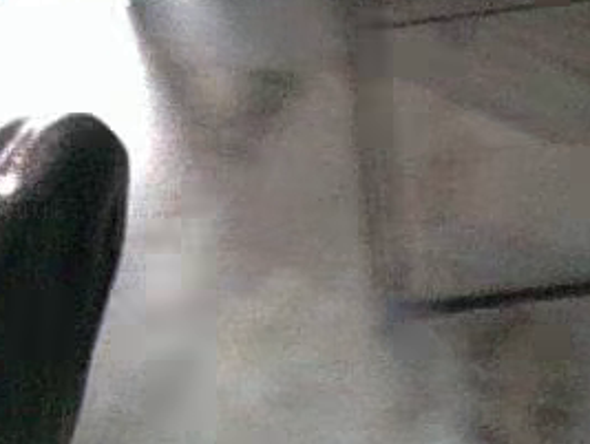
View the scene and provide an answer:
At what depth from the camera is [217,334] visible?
1.06 meters

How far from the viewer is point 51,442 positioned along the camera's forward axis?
83 millimetres

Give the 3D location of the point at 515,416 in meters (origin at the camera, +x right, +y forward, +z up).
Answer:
(0.230, 0.939, -0.201)

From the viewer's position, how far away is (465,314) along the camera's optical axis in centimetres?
103.9

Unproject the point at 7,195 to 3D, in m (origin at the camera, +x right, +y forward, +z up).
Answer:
(-0.024, 0.078, 0.002)

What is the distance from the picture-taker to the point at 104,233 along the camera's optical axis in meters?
0.09

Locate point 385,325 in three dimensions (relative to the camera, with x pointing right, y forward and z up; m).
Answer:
(0.105, 1.042, -0.118)

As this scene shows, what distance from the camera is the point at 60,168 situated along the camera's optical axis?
8.4 centimetres

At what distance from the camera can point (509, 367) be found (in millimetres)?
981

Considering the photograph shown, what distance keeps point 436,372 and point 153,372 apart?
315mm

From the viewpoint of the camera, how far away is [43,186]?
0.263 ft

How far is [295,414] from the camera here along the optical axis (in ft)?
3.19

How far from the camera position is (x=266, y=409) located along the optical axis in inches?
38.66
